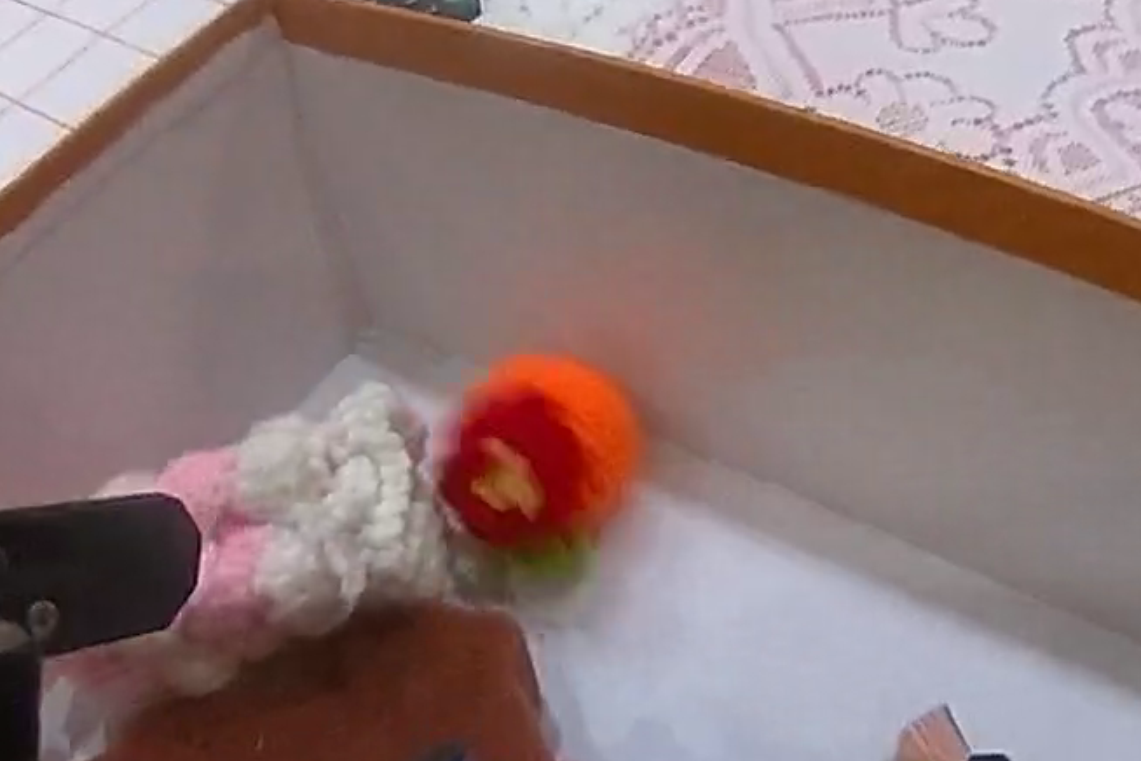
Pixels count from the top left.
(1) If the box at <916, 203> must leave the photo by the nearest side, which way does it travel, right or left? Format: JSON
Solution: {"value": "right"}
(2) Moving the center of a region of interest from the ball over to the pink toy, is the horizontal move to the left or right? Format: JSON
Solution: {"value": "left"}
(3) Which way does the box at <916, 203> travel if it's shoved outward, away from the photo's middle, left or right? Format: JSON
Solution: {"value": "right"}
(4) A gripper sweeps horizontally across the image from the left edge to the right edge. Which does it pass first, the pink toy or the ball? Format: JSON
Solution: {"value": "the pink toy"}
